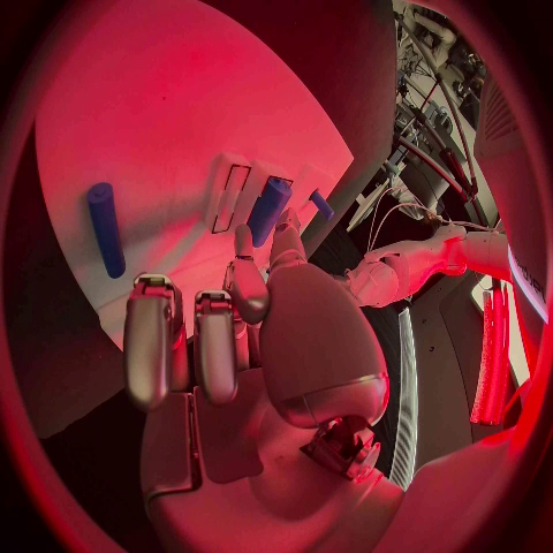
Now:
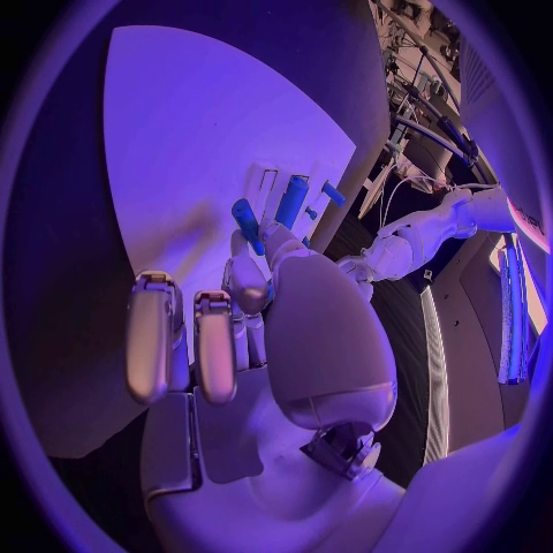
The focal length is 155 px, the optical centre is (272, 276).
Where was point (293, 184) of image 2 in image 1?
[272, 187]
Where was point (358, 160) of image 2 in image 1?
[354, 173]
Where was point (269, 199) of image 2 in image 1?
[239, 201]
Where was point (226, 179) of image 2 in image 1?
[183, 170]
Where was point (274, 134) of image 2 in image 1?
[253, 121]
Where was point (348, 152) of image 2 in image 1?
[344, 162]
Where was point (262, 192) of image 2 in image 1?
[229, 190]
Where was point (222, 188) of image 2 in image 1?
[178, 181]
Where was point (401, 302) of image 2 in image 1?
[379, 320]
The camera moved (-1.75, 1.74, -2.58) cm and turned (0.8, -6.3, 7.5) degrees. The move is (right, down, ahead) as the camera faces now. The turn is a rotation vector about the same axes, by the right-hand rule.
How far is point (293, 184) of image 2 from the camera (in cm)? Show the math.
Same point in image 1: (272, 187)
Lens distortion: too large to triangulate
Estimated depth ≈ 15.1 cm
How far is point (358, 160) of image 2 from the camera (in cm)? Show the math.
Same point in image 1: (354, 173)
Lens distortion: too large to triangulate
Estimated depth ≈ 34.1 cm
